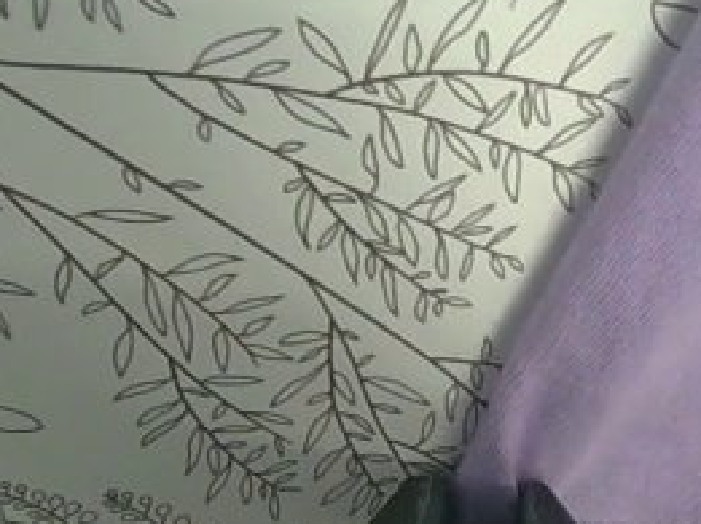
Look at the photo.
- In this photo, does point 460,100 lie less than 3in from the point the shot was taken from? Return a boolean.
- false
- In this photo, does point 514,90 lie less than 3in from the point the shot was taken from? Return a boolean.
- false
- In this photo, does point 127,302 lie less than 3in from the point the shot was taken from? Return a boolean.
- false
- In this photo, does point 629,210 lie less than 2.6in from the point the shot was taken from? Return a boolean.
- false
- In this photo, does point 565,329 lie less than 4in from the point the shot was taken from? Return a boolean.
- false
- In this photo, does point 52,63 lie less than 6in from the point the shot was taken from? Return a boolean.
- true
